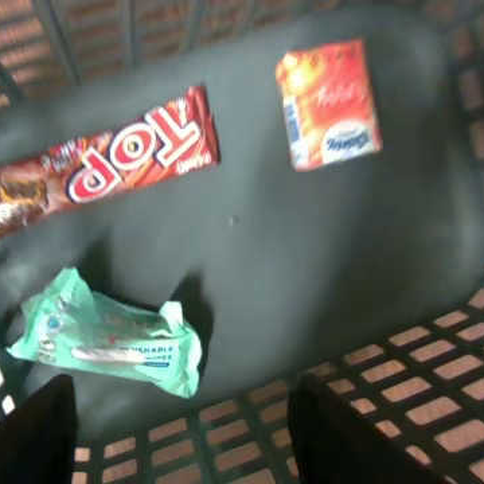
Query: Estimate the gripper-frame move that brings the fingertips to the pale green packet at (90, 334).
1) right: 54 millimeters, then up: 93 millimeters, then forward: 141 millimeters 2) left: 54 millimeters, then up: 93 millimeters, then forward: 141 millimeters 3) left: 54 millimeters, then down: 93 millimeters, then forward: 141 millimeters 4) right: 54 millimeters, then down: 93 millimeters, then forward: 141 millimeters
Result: 3)
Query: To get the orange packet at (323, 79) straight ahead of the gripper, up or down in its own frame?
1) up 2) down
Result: 1)
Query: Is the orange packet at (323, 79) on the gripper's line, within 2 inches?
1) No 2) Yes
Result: 1)
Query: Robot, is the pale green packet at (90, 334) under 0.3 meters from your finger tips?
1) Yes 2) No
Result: 1)
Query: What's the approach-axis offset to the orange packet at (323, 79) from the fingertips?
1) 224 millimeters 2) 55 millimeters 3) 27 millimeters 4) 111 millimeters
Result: 1)
